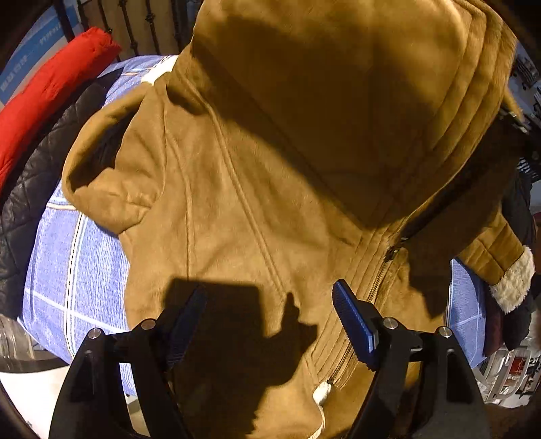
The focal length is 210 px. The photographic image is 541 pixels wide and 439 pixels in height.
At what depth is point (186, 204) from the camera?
218 millimetres

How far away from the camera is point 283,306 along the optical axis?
21.3 cm

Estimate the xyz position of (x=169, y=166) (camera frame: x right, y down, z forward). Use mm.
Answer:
(-125, -76, 228)

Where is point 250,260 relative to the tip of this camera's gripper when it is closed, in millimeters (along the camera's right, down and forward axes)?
(-21, 1, 90)

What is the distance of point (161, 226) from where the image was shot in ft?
0.663

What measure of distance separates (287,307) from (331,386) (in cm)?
13.4

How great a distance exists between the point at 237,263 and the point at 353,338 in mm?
154

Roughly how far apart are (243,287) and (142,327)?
0.148 m

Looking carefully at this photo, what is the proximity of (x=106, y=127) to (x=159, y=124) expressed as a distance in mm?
119

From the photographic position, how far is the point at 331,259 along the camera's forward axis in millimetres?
234

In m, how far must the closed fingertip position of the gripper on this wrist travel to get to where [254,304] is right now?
0.091

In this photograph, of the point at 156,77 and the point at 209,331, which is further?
the point at 156,77

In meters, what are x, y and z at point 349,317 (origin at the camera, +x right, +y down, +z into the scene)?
(0.039, 0.044, 0.090)

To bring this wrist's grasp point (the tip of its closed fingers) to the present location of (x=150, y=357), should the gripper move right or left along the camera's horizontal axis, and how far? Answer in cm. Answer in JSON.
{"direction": "left", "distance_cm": 4.2}

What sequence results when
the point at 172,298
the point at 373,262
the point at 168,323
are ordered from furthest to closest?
1. the point at 373,262
2. the point at 172,298
3. the point at 168,323

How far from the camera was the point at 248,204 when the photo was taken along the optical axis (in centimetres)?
23.5

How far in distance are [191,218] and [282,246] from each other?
0.105 meters

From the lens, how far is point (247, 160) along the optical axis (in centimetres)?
24.3

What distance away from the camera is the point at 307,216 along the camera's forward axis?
23.9cm

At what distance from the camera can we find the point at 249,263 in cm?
21.9

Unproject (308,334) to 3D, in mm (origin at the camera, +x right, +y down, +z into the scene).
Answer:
(43, 120, 209)

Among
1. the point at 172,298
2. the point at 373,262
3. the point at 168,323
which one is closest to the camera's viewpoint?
the point at 168,323

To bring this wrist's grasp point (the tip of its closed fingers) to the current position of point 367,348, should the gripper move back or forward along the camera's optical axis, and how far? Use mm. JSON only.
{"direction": "back", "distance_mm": 63}

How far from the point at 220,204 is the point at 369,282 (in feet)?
0.652

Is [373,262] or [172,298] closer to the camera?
[172,298]

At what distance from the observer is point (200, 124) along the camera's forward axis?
247 mm

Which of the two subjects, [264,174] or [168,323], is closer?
[168,323]
